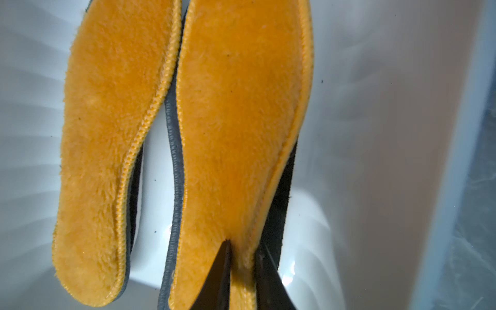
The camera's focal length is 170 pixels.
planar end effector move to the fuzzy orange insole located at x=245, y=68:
Right 0.0 inches, up 3.3 inches.
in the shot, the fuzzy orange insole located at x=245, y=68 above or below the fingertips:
Above.
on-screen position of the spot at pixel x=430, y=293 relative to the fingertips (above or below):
Below.
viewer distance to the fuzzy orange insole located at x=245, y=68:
3.5 inches.
